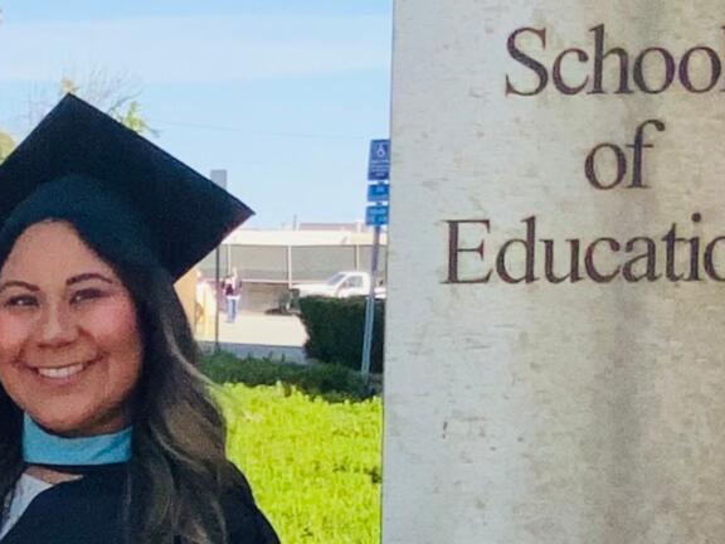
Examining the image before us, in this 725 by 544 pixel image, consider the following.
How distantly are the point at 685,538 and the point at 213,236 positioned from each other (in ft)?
3.12

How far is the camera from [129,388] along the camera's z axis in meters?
2.39

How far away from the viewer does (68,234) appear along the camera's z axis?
236cm

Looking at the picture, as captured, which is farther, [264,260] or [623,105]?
[264,260]

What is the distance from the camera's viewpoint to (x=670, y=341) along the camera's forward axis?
8.58 feet

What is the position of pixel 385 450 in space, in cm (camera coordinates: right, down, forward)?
(4, 30, 263)

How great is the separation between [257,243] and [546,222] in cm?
4932

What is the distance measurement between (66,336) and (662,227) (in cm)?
101

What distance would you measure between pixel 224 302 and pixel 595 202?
3400 cm

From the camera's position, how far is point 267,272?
50.8m

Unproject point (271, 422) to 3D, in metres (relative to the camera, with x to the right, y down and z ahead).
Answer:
(-0.57, 0.93, 9.64)

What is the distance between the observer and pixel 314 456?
833 cm

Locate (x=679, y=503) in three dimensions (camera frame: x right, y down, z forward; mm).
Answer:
(538, 392, 2644)

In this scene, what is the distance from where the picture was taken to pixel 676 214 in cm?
261

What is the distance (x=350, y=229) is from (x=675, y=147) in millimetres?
62978

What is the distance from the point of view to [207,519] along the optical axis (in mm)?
2374

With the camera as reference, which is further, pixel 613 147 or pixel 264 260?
pixel 264 260

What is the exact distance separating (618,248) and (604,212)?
0.07m

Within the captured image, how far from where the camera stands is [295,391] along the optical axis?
451 inches

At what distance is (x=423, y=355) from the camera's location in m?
2.61
